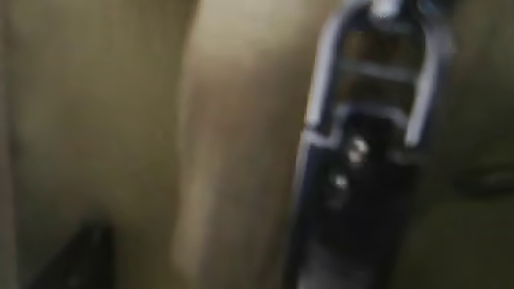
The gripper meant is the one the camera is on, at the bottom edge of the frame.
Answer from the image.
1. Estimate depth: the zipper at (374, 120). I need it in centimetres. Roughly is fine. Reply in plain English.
Depth: 7 cm.
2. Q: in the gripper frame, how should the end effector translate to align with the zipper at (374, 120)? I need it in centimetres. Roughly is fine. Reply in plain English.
I'd say 2 cm right and 5 cm up.
